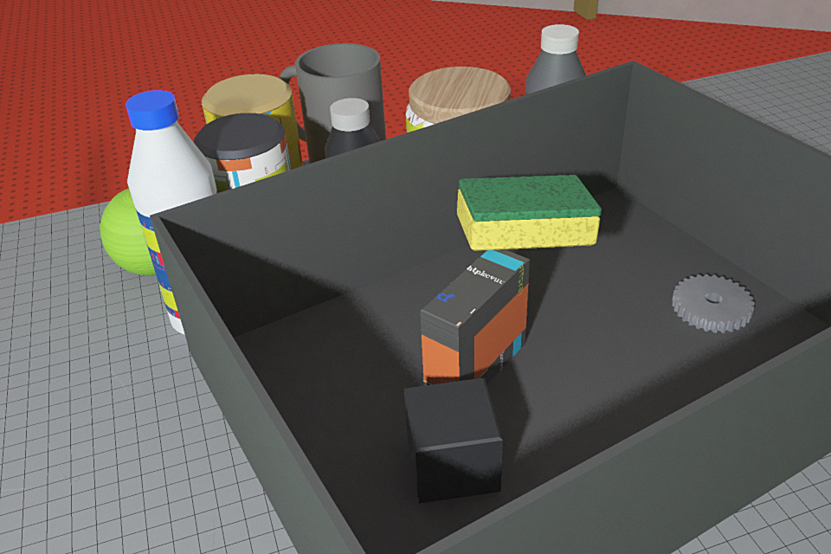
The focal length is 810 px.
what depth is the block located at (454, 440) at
Around 444 mm.

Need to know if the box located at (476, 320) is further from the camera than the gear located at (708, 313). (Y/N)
N

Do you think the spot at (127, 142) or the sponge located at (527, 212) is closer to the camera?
That would be the sponge located at (527, 212).

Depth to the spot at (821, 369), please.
Somewhere near 413 mm.

